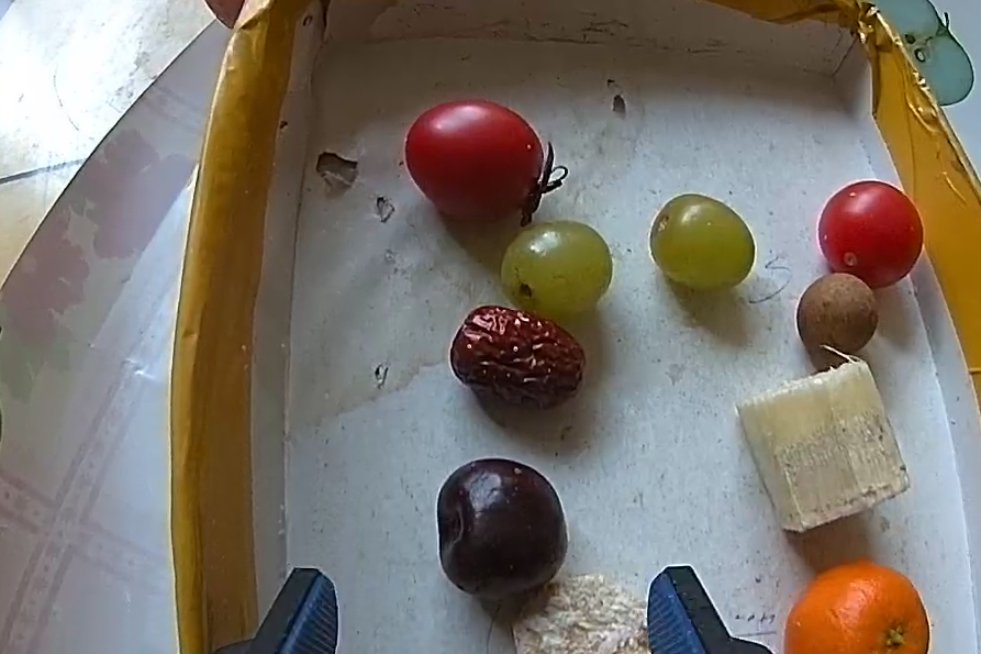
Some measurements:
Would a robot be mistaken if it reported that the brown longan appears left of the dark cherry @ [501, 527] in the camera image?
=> Yes.
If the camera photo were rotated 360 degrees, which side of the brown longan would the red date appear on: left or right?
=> Left.
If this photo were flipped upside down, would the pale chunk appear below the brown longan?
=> No.
